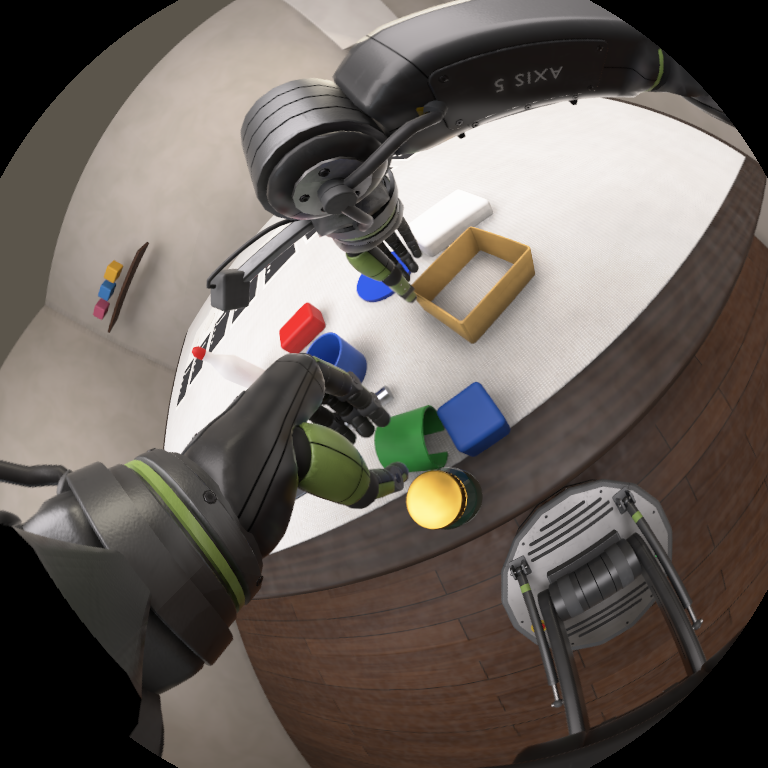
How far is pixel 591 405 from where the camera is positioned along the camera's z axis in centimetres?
19.7

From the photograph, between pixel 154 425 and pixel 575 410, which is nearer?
pixel 575 410

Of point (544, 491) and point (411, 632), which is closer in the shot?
point (544, 491)

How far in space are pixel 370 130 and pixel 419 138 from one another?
0.093 ft

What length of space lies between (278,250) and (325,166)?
0.269ft

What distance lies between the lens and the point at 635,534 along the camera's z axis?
13.07 inches

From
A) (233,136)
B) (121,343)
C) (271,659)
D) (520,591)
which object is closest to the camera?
(520,591)

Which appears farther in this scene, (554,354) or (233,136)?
(233,136)

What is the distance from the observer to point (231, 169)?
52.08 inches

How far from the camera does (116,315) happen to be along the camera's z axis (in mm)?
1433

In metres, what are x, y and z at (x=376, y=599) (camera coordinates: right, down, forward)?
(-0.034, 0.970, 0.903)

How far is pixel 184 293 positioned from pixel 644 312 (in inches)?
114.78

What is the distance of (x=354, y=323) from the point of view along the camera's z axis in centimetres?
42.1

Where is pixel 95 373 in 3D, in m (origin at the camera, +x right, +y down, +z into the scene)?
(-2.834, -0.103, 1.444)

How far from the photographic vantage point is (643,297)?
0.179m

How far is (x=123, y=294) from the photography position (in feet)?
4.446

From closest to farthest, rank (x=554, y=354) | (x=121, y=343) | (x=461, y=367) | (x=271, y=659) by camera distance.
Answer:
(x=554, y=354)
(x=461, y=367)
(x=271, y=659)
(x=121, y=343)

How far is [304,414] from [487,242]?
32.6 cm

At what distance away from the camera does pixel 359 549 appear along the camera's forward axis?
27.8 centimetres

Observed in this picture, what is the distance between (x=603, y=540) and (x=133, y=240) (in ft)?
10.784

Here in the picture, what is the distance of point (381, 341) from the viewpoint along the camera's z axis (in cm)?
37.2

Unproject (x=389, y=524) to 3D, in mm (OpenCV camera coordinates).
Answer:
(6, 161, 271)

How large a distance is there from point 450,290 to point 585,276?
0.183 meters
